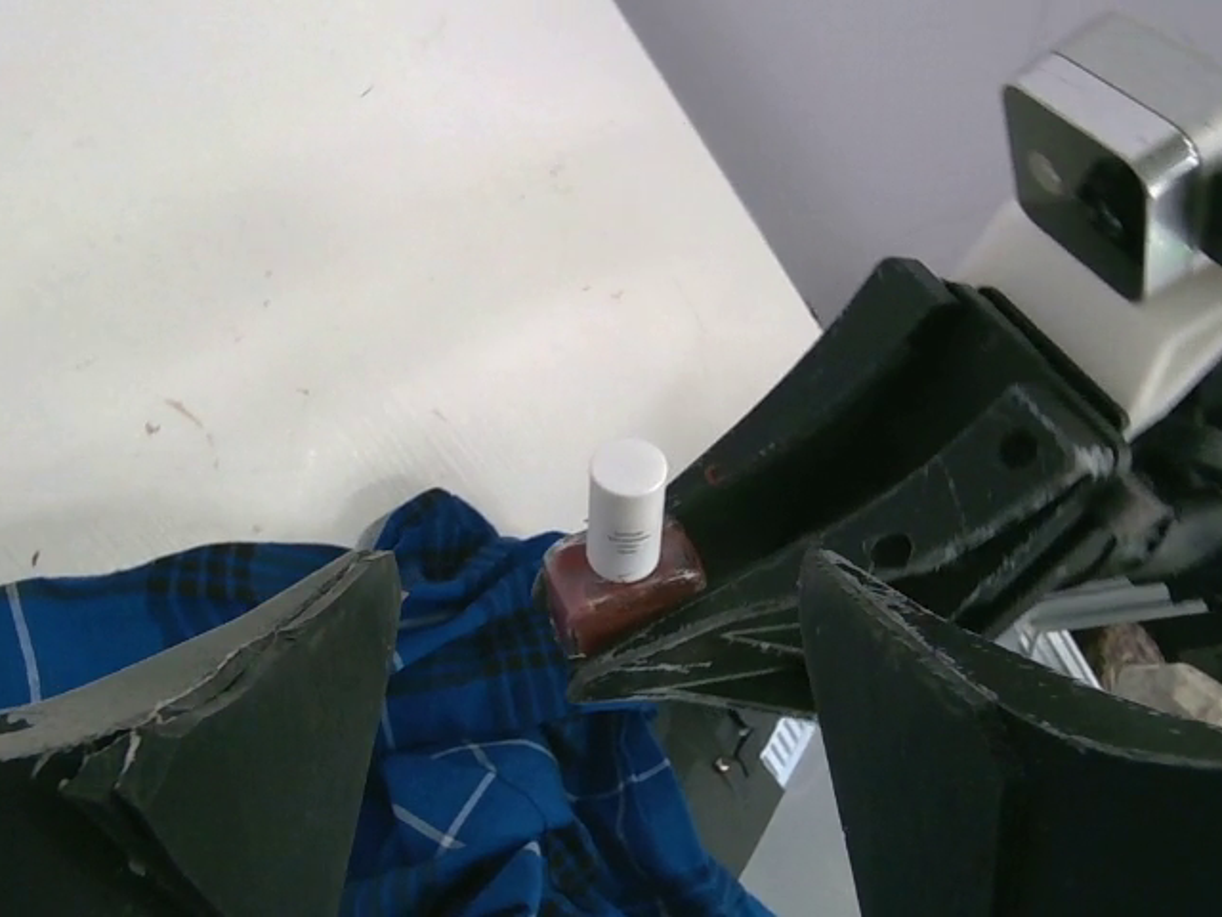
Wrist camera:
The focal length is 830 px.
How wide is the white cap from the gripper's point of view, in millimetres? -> Close to 15 mm.
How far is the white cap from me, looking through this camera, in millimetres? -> It's about 165 mm away.
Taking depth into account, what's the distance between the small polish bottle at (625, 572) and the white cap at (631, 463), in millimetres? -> About 29 mm apart.
